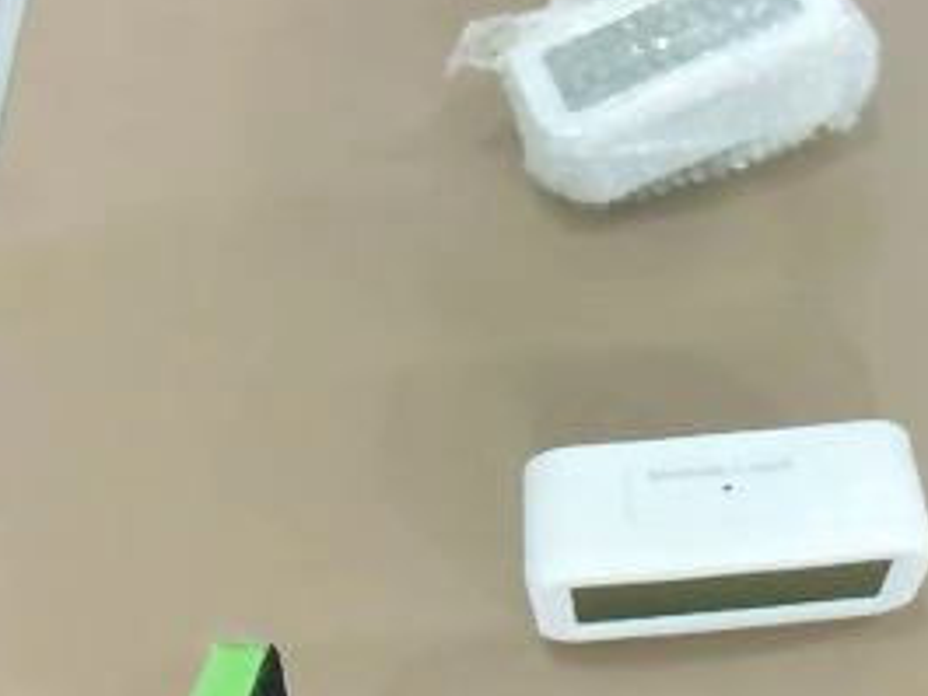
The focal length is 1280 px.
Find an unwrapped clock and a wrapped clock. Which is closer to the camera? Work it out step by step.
Unwrapped clock: at (730, 526), depth ~ 40.5 cm
Wrapped clock: at (681, 61), depth ~ 51.8 cm
Comparison: 40.5 < 51.8
Closer: unwrapped clock
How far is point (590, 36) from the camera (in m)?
0.53
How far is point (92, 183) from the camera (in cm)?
57.5
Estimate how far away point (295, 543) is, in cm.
48.2
